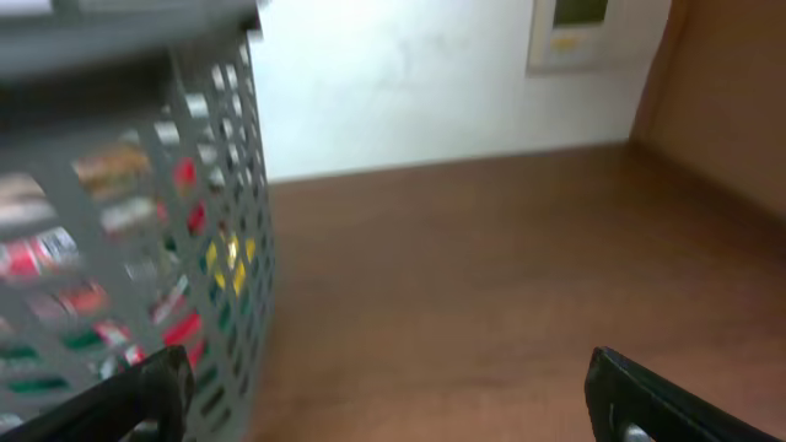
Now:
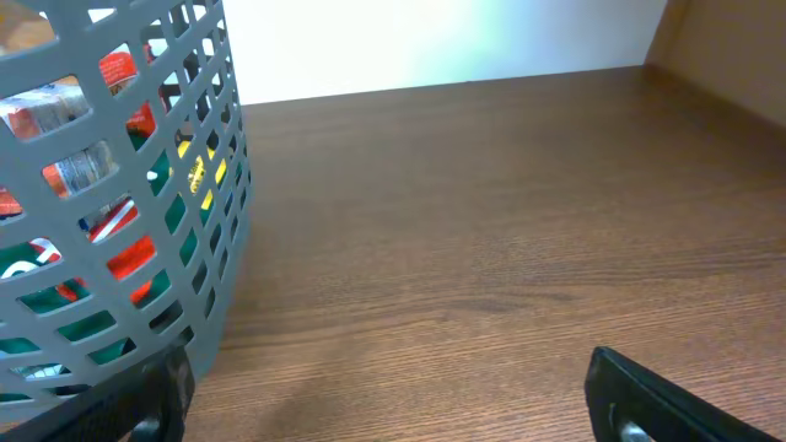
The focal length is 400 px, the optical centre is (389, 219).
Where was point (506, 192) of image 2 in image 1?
[502, 268]
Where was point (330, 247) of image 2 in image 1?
[344, 323]
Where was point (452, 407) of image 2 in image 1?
out of view
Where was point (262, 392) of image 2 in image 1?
out of view
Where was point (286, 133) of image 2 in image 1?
[303, 209]
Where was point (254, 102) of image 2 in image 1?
[273, 178]
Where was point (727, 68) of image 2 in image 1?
[701, 145]
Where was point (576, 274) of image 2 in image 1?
[566, 349]
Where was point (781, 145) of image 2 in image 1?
[753, 219]
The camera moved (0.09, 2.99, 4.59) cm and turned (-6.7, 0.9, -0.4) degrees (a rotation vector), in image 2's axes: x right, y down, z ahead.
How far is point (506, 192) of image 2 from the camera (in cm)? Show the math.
Match in image 1: (502, 268)
Lens distortion: small
With the camera's turn undone = (502, 268) rotated by (6.7, -0.9, 0.4) degrees = (494, 222)
Shift in y = 222 - 192 = 30 px
Pixels from centre = 222 - 219 = 3 px
Depth = (focal length × move down - pixels from centre × move ahead) / shift = (400 × 2.99 - 3 × 4.59) / 30 = (1196 - 13.77) / 30 = 1182.23 / 30 = 39.4 cm
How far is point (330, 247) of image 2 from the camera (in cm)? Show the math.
Match in image 1: (344, 323)
Lens distortion: small
With the camera's turn undone = (344, 323) rotated by (6.7, -0.9, 0.4) degrees = (338, 274)
Shift in y = 274 - 247 = 27 px
Pixels from centre = 274 - 219 = 55 px
Depth = (focal length × move down - pixels from centre × move ahead) / shift = (400 × 2.99 - 55 × 4.59) / 27 = (1196 - 252.45) / 27 = 943.55 / 27 = 34.9 cm
